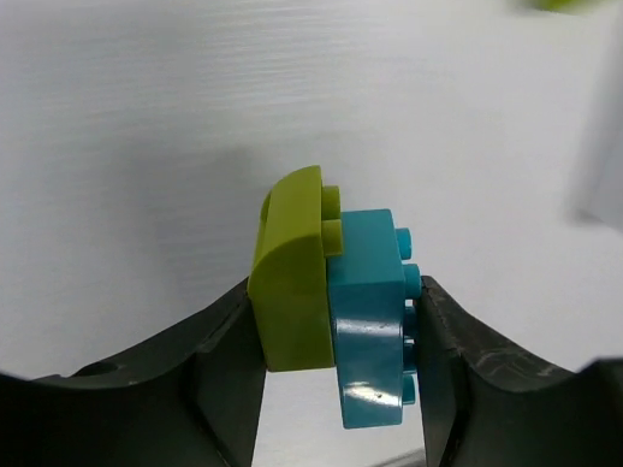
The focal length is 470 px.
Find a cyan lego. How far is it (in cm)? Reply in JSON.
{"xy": [371, 281], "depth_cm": 11.6}
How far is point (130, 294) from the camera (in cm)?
18.2
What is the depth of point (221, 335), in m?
0.094
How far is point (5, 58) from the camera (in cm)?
13.2
